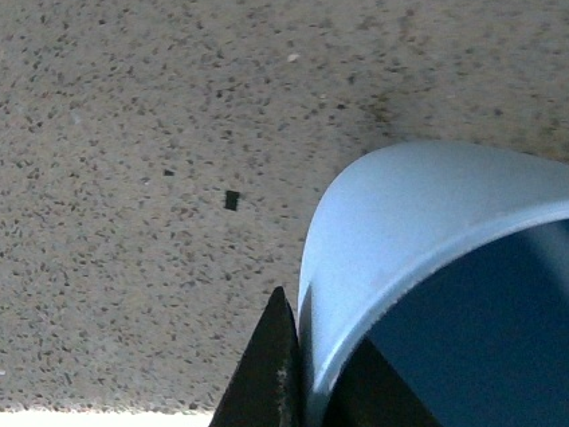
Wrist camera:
Determine whether the surface at (122, 129) is positioned farther from the camera than the surface at (458, 227).
=> yes
Give me the depth of the surface at (23, 194). Answer in cm.
=> approx. 20 cm
How much distance separates the camera from the surface at (261, 38)? Answer in cm.
=> approx. 19 cm
